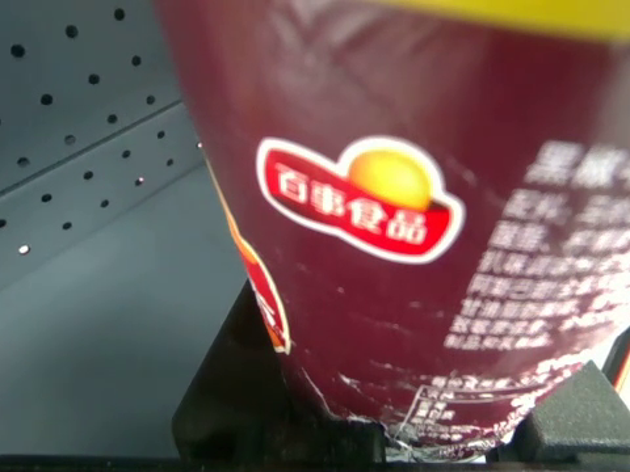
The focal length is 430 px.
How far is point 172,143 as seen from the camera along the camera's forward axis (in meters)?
0.274

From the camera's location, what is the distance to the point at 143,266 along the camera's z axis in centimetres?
26.6

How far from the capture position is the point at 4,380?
0.221 meters

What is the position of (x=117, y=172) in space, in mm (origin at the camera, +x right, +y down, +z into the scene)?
(-113, -37, 255)

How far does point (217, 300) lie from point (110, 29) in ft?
0.501

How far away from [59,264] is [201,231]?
0.266 feet

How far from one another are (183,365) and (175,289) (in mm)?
47

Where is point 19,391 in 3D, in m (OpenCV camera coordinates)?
(-0.146, 0.077, 0.219)

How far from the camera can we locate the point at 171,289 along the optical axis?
10.30 inches

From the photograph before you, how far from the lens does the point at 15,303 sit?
0.240m

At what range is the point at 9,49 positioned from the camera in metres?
0.186

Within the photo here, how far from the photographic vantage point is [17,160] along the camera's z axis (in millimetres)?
212

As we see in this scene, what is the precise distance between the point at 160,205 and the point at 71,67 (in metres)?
0.098

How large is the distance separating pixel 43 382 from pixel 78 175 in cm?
10.8

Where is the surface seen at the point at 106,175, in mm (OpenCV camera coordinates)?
(-117, -34, 250)

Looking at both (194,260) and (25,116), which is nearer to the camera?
(25,116)

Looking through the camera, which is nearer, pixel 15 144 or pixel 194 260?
pixel 15 144

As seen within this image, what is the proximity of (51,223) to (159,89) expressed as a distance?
9.4 centimetres

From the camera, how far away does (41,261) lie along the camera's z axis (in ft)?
0.814

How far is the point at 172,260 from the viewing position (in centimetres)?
27.1
